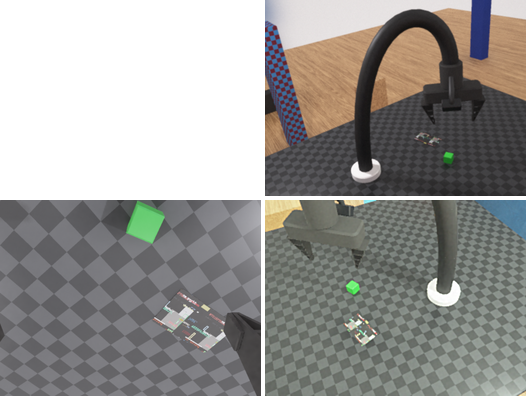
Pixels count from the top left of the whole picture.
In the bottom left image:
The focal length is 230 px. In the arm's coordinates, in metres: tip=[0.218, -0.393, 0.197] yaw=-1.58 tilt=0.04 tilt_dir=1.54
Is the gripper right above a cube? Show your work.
Cube: at (145, 222)
Spot straight below the gripper: (126, 244)
Offset right in the picture ≈ 0.017 m
Offset up in the picture ≈ 0.025 m
Picture right, in the arm's axes = (cos(yaw), sin(yaw)) = (cos(-1.58), sin(-1.58)) = (-0.009, -1.000)
Picture up, in the arm's axes = (-sin(yaw), cos(yaw)) = (1.000, -0.009)
Move = offset right × picture right + offset up × picture up = 0.017 × (-0.009, -1.000) + 0.025 × (1.000, -0.009) = (0.025, -0.017) m
Target = tip + move = (0.218, -0.393) + (0.025, -0.017) = (0.243, -0.410) m
Distance to move = √(0.025² + (-0.017)²) = 0.030 m
Lined up (within 0.02 m)? 0.030 ≥ 0.02, so no
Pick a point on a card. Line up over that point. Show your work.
Card: at (192, 321)
Spot straight below the gripper: (126, 244)
Offset right in the picture ≈ 0.074 m
Offset up in the picture ≈ -0.093 m
Picture right, in the arm's axes = (cos(yaw), sin(yaw)) = (cos(-1.58), sin(-1.58)) = (-0.009, -1.000)
Picture up, in the arm's axes = (-sin(yaw), cos(yaw)) = (1.000, -0.009)
Move = offset right × picture right + offset up × picture up = 0.074 × (-0.009, -1.000) + (-0.093) × (1.000, -0.009) = (-0.094, -0.073) m
Target = tip + move = (0.218, -0.393) + (-0.094, -0.073) = (0.124, -0.466) m
Distance to move = √((-0.094)² + (-0.073)²) = 0.119 m
Lined up to begin with (within 0.02 m)? 0.119 ≥ 0.02, so no
